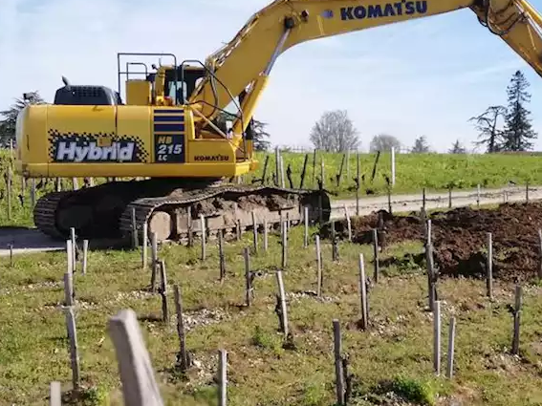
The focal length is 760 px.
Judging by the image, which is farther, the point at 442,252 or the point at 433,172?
the point at 433,172

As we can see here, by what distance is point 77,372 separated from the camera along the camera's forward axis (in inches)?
321

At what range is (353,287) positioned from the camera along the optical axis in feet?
40.9

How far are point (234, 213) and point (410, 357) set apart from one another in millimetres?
9664

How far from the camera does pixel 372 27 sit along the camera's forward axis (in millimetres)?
17330

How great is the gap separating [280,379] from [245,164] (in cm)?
1018

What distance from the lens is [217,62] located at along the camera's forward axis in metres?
17.6

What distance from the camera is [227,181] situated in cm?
1857

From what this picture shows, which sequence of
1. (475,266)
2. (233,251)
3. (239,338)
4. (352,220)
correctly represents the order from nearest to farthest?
(239,338)
(475,266)
(233,251)
(352,220)

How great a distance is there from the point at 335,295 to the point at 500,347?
3328 millimetres

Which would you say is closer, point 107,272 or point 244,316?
point 244,316

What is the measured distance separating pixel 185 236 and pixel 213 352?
804 centimetres

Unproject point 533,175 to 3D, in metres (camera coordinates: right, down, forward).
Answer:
(12.72, -1.34, 36.04)

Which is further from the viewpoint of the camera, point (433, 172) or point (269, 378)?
point (433, 172)

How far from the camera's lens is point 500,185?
32559 mm

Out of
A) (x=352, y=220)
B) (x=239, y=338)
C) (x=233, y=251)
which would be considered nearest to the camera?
(x=239, y=338)

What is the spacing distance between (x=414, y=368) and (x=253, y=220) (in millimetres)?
10275

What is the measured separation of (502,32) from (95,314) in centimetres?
1052

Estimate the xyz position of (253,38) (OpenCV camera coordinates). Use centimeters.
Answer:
(-38, -381, 1753)

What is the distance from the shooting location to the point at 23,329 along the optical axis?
10.6 meters

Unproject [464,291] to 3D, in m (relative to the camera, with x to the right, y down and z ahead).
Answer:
(3.07, 1.41, 11.93)

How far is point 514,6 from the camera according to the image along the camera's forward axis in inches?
628

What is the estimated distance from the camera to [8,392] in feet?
27.2
